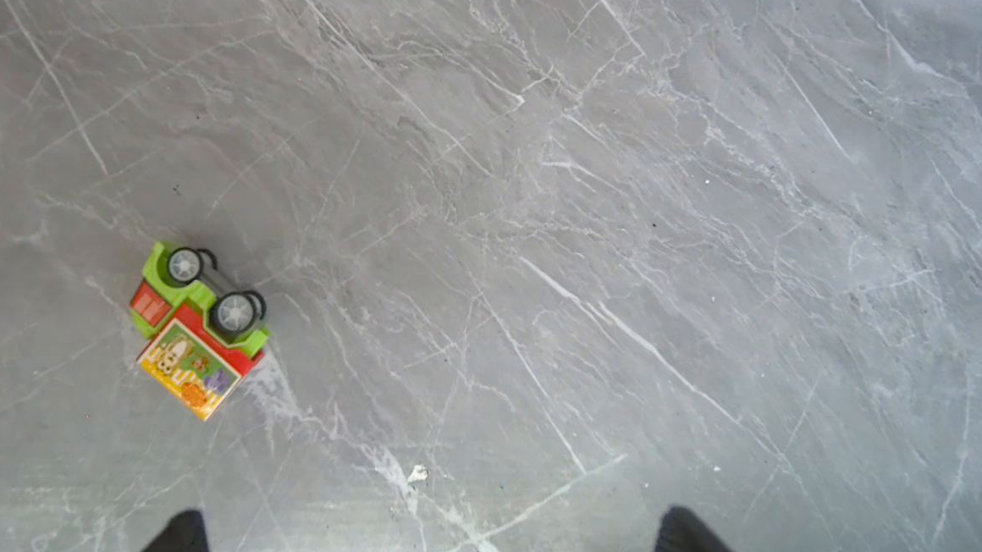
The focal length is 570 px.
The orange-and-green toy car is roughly 4.4 cm across.
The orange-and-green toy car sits 18.5 cm from the camera.
